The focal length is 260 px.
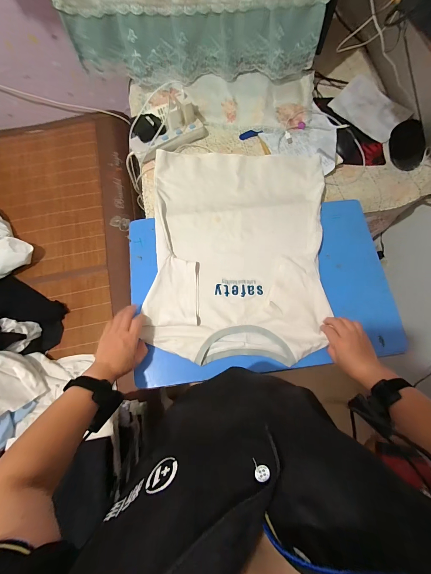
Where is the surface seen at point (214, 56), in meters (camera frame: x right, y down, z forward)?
(-0.002, -0.649, 0.719)

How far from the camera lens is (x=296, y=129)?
0.76 metres

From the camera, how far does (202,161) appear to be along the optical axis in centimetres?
71.0

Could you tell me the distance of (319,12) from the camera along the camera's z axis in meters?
0.63

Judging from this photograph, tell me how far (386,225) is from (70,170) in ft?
4.08

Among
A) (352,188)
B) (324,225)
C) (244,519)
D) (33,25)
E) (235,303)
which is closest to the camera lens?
(244,519)

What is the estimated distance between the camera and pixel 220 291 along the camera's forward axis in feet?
1.93

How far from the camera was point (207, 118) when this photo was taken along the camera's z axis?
77.3cm

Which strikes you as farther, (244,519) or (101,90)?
(101,90)

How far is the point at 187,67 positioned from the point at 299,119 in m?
0.35

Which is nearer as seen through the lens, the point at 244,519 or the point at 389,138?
the point at 244,519

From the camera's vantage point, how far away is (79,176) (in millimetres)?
1062

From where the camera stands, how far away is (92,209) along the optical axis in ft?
3.40

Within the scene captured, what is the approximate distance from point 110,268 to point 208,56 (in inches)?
29.31

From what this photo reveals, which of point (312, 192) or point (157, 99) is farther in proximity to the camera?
point (157, 99)

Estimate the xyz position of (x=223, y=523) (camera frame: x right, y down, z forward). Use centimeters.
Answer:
(0.4, 12.8, 13.8)

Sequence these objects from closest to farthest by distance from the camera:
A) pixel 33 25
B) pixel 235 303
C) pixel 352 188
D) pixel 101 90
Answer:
pixel 235 303
pixel 352 188
pixel 33 25
pixel 101 90

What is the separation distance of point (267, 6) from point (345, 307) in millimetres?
755

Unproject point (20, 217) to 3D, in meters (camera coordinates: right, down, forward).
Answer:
(-0.790, -0.282, 1.034)

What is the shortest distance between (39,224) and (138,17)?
76.4cm

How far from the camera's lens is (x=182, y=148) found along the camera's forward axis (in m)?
0.73

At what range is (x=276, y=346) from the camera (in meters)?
0.55

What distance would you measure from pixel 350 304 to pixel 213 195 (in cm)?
44.4
